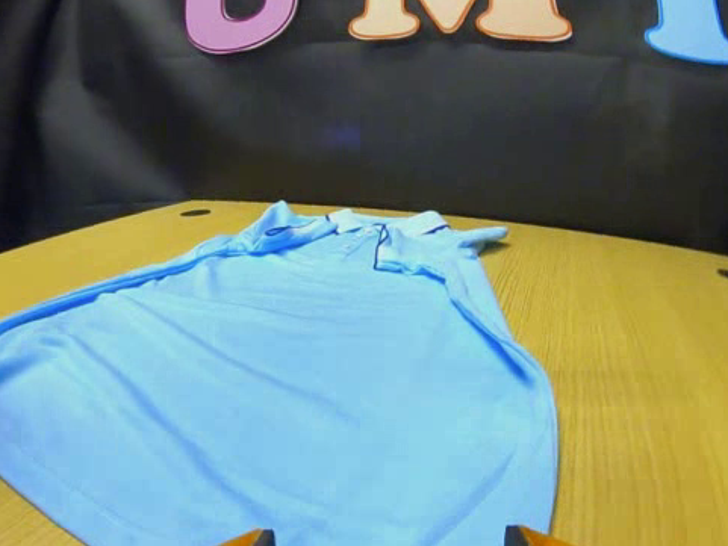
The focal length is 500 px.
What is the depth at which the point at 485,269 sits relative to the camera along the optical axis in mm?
514

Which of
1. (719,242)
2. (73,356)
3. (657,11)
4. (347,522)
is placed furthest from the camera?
(719,242)

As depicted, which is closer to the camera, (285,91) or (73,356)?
(73,356)

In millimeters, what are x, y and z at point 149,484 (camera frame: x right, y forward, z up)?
(-101, 188, -107)

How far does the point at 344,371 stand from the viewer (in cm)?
29.8

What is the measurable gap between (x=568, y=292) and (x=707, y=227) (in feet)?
1.503

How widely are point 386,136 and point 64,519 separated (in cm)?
78.2

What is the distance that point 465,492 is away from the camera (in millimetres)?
184

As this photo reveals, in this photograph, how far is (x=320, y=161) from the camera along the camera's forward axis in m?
0.869

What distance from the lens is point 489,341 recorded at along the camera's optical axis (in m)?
0.332

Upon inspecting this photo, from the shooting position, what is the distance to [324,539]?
160mm

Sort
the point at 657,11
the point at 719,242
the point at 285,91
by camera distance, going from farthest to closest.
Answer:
1. the point at 285,91
2. the point at 719,242
3. the point at 657,11

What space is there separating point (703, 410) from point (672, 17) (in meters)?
0.734

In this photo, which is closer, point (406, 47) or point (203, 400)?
point (203, 400)

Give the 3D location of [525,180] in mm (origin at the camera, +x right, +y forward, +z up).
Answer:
(265, 764, 180)

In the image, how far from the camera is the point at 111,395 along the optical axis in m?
0.260

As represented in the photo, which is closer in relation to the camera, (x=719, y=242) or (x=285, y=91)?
(x=719, y=242)

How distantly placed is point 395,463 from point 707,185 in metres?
0.755

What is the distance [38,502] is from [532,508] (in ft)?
0.736

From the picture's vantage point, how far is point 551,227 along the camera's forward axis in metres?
0.783

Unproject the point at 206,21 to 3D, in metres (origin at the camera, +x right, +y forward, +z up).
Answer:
(-0.315, 0.816, 0.581)

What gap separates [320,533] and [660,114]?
0.800 m

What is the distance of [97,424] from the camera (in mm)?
231
